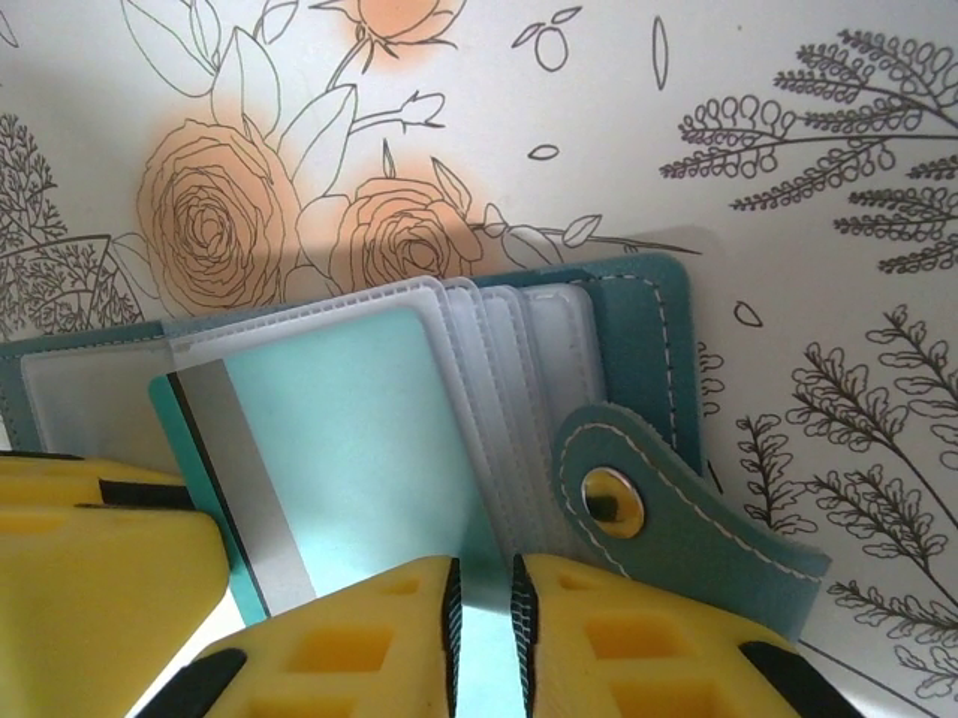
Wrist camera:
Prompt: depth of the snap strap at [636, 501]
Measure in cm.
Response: 7.5 cm

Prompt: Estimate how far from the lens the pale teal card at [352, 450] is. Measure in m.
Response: 0.092 m

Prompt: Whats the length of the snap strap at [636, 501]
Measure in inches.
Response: 1.5 in

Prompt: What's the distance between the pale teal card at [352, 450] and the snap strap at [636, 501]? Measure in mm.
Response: 44 mm

